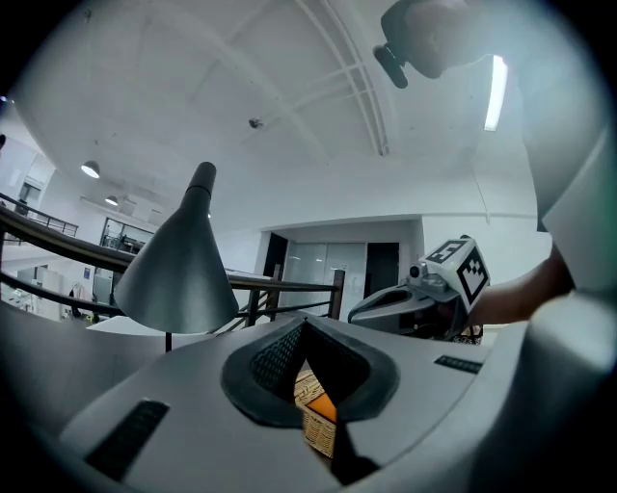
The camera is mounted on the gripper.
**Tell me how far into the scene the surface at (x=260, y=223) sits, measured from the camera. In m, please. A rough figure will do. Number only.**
3.66

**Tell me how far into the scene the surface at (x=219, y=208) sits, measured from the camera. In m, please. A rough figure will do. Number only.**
5.23

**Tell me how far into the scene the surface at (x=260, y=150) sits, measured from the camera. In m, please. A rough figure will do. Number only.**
2.87

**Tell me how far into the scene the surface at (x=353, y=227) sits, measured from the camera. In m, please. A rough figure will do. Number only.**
3.95

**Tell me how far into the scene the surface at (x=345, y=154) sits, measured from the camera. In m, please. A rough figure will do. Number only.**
2.70

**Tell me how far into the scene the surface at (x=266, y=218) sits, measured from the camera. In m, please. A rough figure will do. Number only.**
3.58

